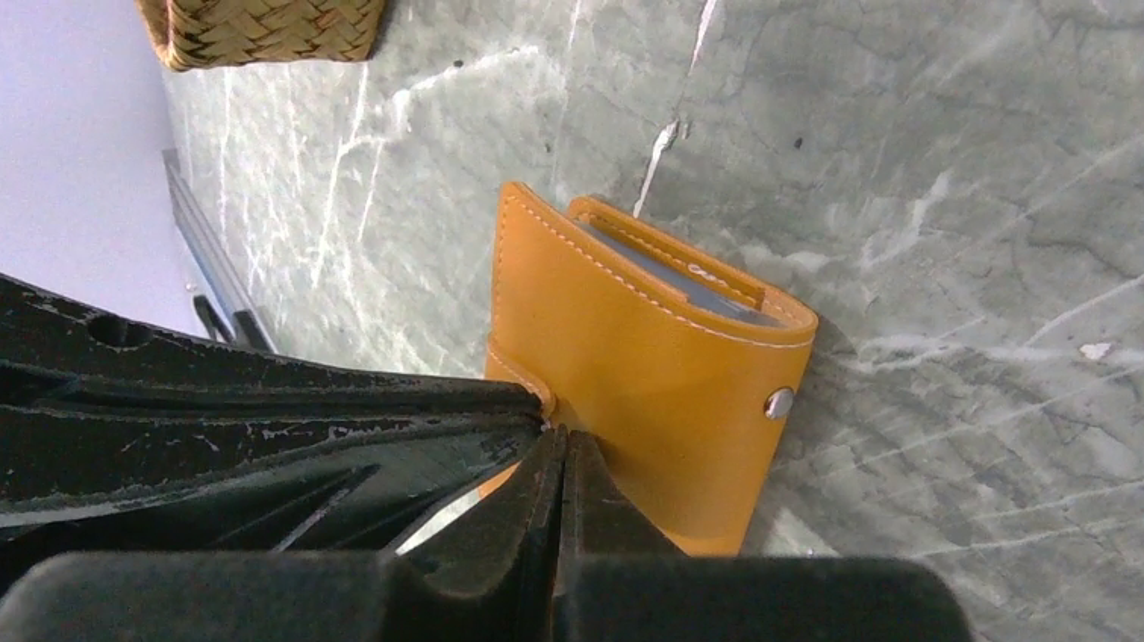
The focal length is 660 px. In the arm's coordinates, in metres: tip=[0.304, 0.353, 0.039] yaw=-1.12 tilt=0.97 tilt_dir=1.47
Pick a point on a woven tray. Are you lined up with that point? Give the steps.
Woven tray: pixel (209, 34)
Where the gripper would land, going straight down: (655, 407)
Offset right in the picture ~ -0.127 m
Offset up in the picture ~ 0.087 m
Picture right, in the arm's axes = (cos(yaw), sin(yaw)) = (cos(-1.12), sin(-1.12)) = (0.436, -0.900)
Picture up, in the arm's axes = (-sin(yaw), cos(yaw)) = (0.900, 0.436)
Move = offset right * picture right + offset up * picture up = -0.127 * (0.436, -0.900) + 0.087 * (0.900, 0.436) = (0.023, 0.152) m
Target = tip + move = (0.304, 0.353) + (0.023, 0.152) = (0.327, 0.505) m
Length of the move = sqrt(0.023**2 + 0.152**2) = 0.154 m
Lined up (within 0.02 m)? 0.154 >= 0.02, so no
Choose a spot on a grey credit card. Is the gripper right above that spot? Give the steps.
Grey credit card: pixel (717, 303)
Where the gripper would land, going straight down: (655, 407)
Offset right in the picture ~ 0.027 m
Offset up in the picture ~ 0.037 m
Picture right, in the arm's axes = (cos(yaw), sin(yaw)) = (cos(-1.12), sin(-1.12)) = (0.436, -0.900)
Picture up, in the arm's axes = (-sin(yaw), cos(yaw)) = (0.900, 0.436)
Move = offset right * picture right + offset up * picture up = 0.027 * (0.436, -0.900) + 0.037 * (0.900, 0.436) = (0.045, -0.008) m
Target = tip + move = (0.304, 0.353) + (0.045, -0.008) = (0.349, 0.345) m
Length of the move = sqrt(0.045**2 + (-0.008)**2) = 0.046 m
Lined up (within 0.02 m)? 0.046 >= 0.02, so no
